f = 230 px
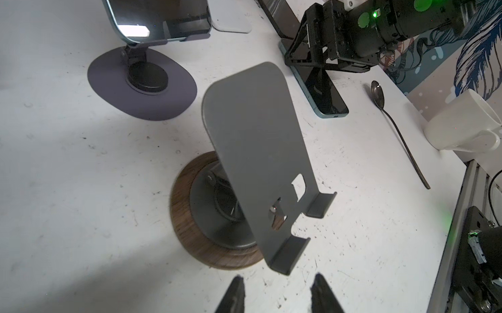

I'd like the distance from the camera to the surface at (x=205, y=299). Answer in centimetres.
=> 15 centimeters
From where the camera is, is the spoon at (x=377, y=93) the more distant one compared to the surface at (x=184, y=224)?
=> Yep
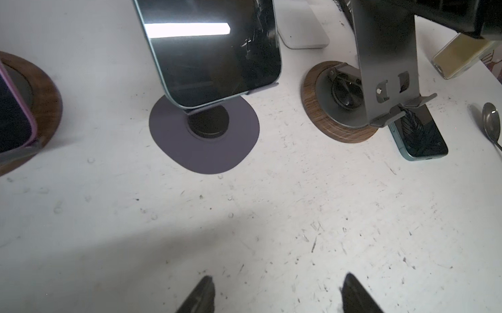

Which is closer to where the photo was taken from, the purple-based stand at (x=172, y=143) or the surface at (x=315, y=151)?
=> The purple-based stand at (x=172, y=143)
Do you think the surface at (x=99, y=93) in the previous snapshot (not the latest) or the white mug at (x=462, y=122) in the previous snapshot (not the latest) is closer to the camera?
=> The surface at (x=99, y=93) in the previous snapshot (not the latest)
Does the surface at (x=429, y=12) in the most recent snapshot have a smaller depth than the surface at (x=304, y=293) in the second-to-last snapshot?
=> Yep
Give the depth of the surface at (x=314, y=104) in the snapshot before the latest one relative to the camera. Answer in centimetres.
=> 31 centimeters
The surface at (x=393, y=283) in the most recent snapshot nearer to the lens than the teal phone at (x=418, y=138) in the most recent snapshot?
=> Yep
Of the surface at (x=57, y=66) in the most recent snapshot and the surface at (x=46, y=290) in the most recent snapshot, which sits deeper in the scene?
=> The surface at (x=57, y=66) in the most recent snapshot
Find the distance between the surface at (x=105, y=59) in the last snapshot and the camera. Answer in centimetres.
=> 20 centimeters
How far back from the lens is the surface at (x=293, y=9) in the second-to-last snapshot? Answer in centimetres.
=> 47 centimeters
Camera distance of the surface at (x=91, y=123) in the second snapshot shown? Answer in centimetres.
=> 18 centimeters
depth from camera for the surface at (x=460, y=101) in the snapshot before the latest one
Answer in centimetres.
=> 38 centimeters
